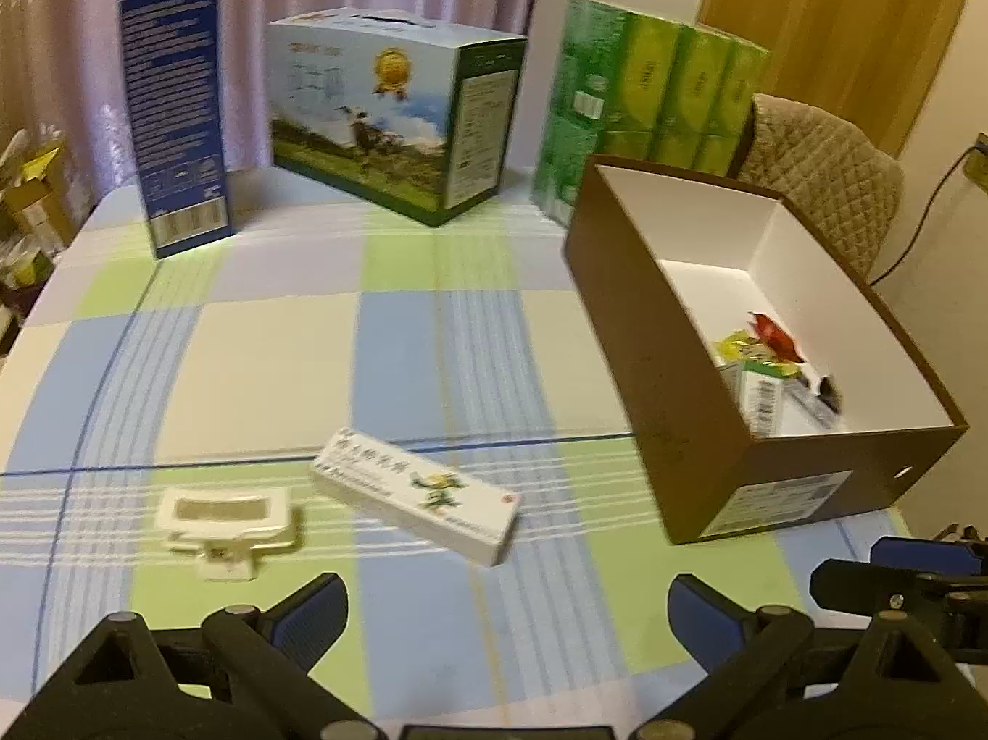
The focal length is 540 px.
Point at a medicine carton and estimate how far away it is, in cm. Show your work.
Pixel: (417, 494)
Edges: (318, 456), (512, 534)
Size in the image = √((512 - 318)² + (534 - 456)²) = 209 px
True size ≈ 12.9 cm
Depth = focal length · true size / size in the image = 540 · 12.9 / 209 = 33.3 cm
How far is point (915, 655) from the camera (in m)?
0.069
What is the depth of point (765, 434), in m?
0.284
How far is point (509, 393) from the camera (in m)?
0.411
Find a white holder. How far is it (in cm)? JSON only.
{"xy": [228, 515], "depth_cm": 28.8}
